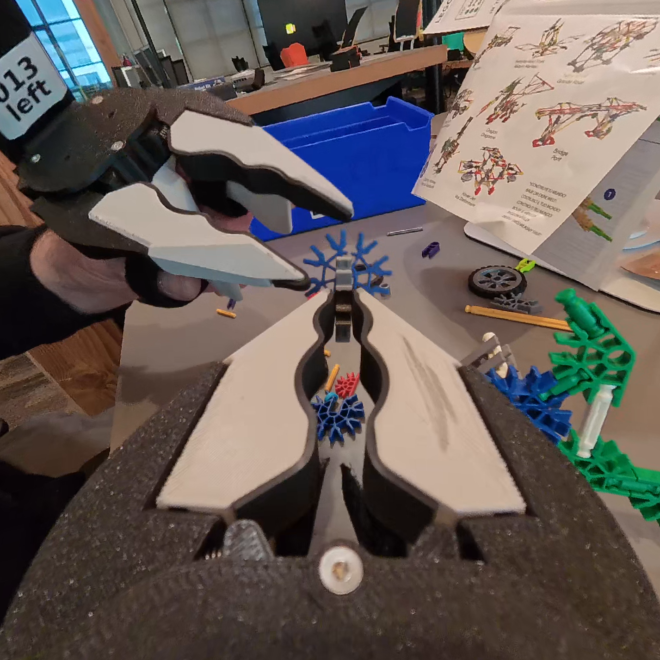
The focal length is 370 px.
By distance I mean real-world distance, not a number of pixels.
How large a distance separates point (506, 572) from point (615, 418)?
0.19 metres

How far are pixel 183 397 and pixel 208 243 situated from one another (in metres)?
0.08

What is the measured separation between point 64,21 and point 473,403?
7.01 m

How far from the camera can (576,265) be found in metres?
0.25

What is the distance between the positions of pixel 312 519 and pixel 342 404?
0.236 feet

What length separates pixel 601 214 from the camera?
0.23 meters

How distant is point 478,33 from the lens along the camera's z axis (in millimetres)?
340

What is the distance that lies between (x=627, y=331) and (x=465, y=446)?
9.67 inches

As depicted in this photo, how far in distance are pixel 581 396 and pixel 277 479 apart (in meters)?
0.22

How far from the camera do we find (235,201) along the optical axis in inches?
8.06

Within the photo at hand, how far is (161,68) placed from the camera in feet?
11.12

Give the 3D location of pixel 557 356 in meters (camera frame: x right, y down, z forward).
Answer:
(0.078, 0.009, 0.124)

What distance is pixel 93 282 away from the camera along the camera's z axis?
246 mm

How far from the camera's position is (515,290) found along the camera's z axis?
29.4 centimetres

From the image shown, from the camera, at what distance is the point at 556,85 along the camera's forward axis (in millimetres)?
219

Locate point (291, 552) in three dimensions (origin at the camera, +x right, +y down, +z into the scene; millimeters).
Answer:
(-18, 109, 182)

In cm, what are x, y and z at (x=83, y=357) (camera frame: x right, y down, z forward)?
(-50.6, 5.8, 78.8)

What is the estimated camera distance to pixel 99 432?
404mm
